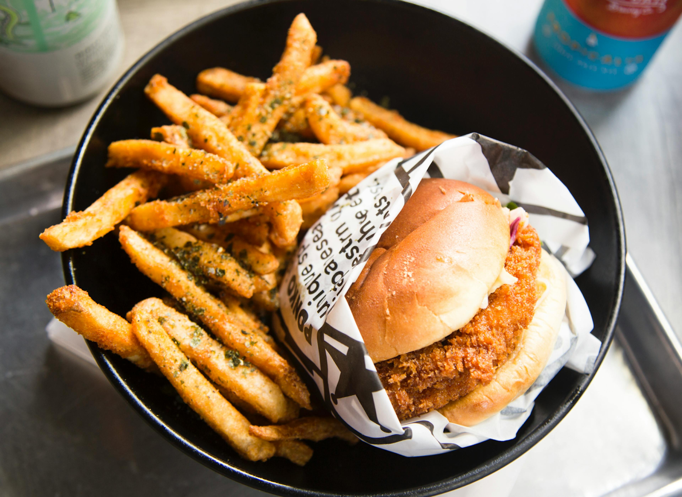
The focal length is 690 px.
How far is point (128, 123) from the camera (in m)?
0.370
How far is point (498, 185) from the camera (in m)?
0.350
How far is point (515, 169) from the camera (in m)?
0.344
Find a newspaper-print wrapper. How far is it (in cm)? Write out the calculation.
Pixel: (350, 253)
Opposite edges: (320, 389), (549, 171)
Apparent size = √((549 - 320)² + (389 - 171)²) = 316 px
Physical size ≈ 15.0 cm
Depth = focal length · physical size / apparent size = 690 · 15.0 / 316 = 32.8 cm
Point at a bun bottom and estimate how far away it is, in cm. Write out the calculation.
Pixel: (521, 355)
Opposite edges: (472, 425), (565, 272)
Apparent size = √((565 - 472)² + (425 - 272)²) = 179 px
Physical size ≈ 7.8 cm
Depth = focal length · physical size / apparent size = 690 · 7.8 / 179 = 30.1 cm
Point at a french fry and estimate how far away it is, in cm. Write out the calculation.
Pixel: (234, 197)
Opposite edges: (127, 221), (328, 174)
Apparent size = √((328 - 127)² + (221 - 174)²) = 206 px
Physical size ≈ 9.2 cm
Depth = focal length · physical size / apparent size = 690 · 9.2 / 206 = 30.8 cm
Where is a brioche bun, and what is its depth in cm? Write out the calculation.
Pixel: (430, 269)
Opposite edges: (369, 354), (486, 192)
Apparent size = √((486 - 369)² + (354 - 192)²) = 200 px
Physical size ≈ 8.6 cm
Depth = focal length · physical size / apparent size = 690 · 8.6 / 200 = 29.7 cm
